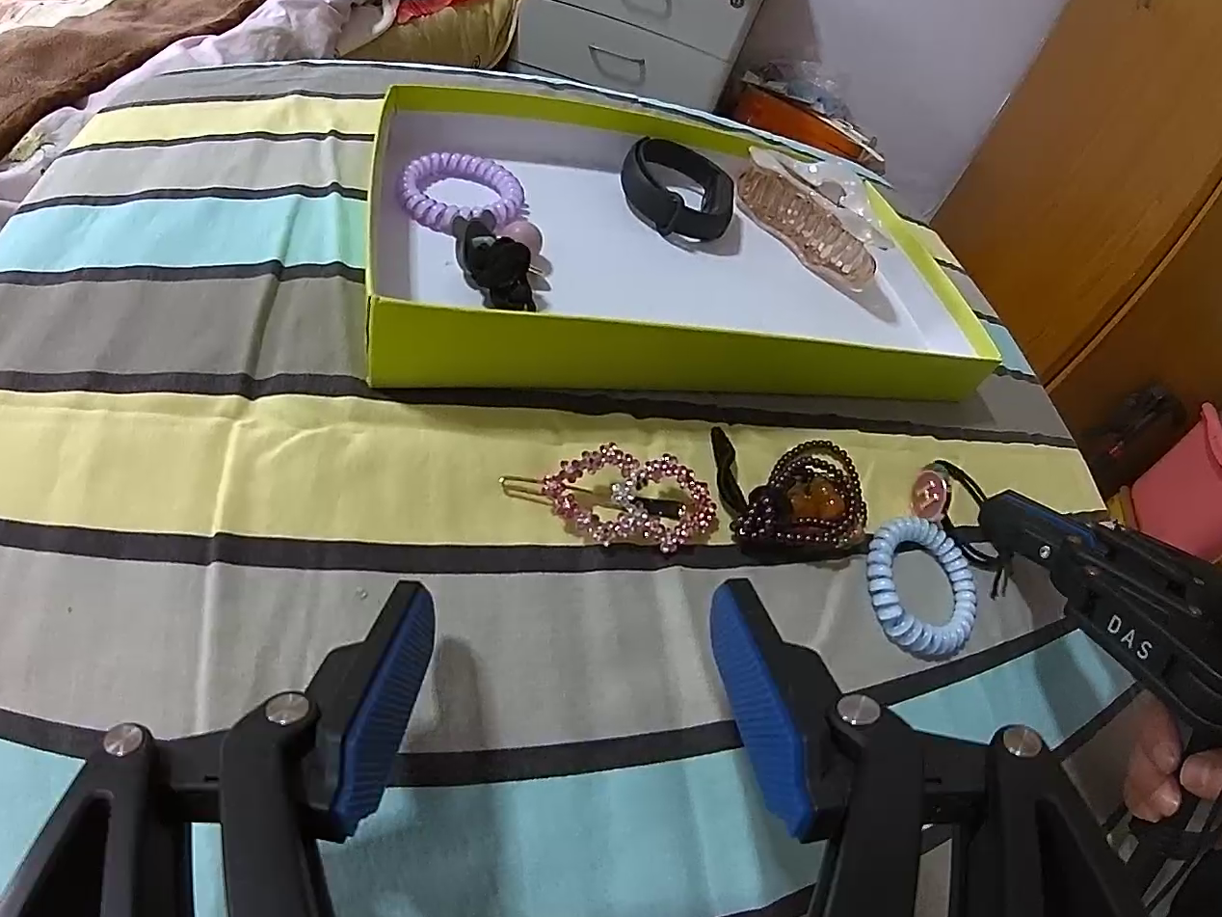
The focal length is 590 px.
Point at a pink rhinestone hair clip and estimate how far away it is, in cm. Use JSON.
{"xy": [645, 522], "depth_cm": 16.1}
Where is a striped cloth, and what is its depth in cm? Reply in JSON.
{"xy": [146, 487], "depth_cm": 12.7}
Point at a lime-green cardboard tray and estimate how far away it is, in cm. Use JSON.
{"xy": [420, 343], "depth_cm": 15.3}
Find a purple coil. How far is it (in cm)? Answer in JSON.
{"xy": [431, 169], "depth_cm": 22.8}
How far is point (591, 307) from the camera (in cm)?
20.6
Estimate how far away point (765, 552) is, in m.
0.17
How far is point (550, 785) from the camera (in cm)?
11.7
